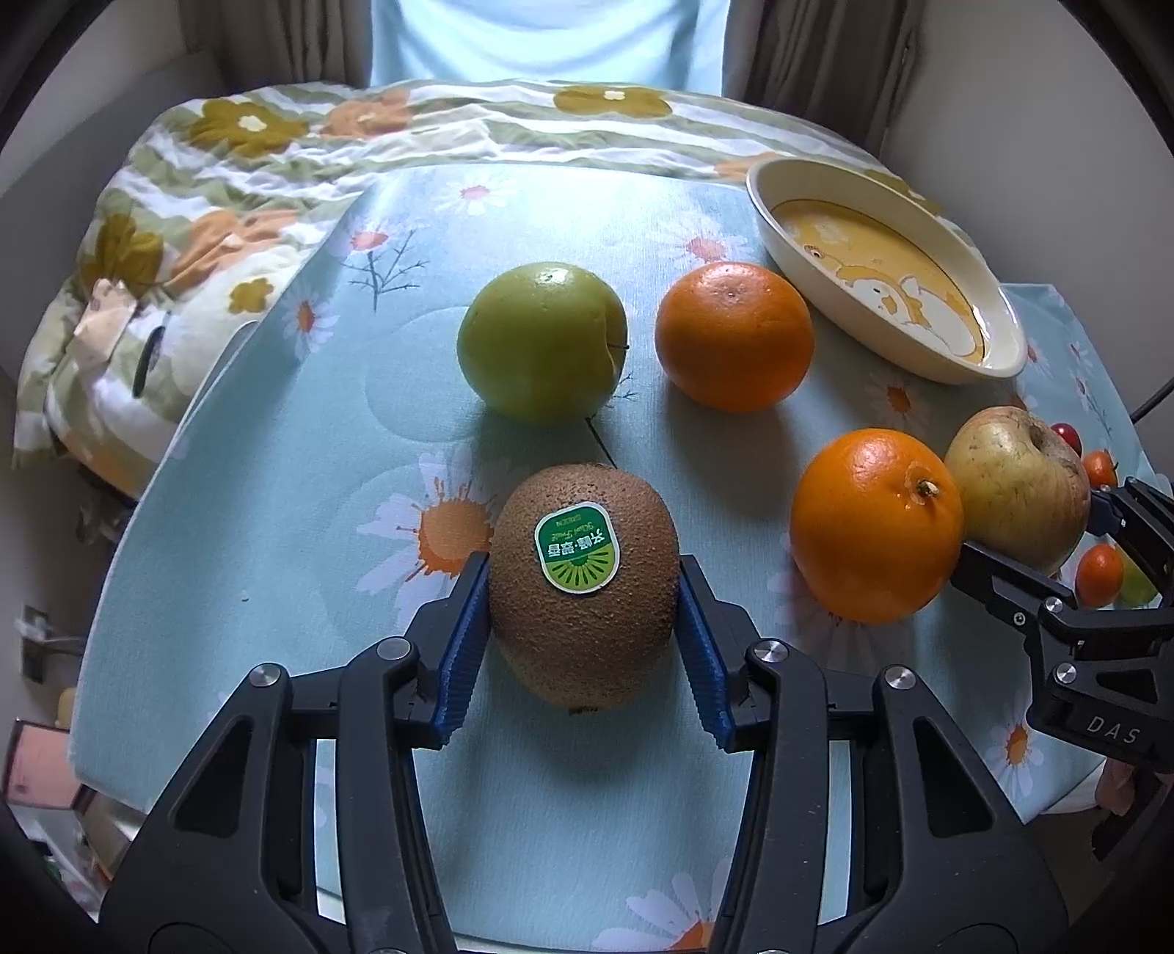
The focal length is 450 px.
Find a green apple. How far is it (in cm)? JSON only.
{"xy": [544, 332], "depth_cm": 12.2}
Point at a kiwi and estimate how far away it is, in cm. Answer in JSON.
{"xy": [585, 647], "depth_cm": 8.7}
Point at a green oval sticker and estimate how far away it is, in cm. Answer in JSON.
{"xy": [577, 541], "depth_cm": 9.4}
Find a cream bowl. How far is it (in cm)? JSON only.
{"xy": [899, 339], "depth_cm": 15.3}
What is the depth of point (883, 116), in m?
0.88
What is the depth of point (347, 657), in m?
0.11
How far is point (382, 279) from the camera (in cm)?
19.7
